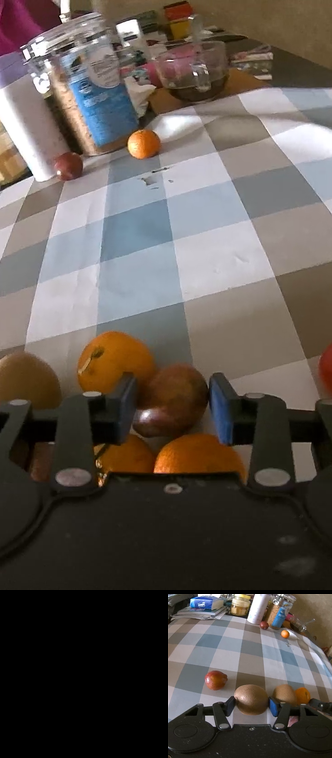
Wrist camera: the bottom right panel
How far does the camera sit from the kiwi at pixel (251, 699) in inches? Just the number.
4.7
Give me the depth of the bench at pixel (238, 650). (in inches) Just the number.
9.5
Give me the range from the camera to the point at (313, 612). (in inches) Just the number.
41.7
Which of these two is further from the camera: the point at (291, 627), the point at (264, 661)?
point at (291, 627)
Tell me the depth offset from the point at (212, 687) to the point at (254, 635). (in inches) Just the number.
6.3
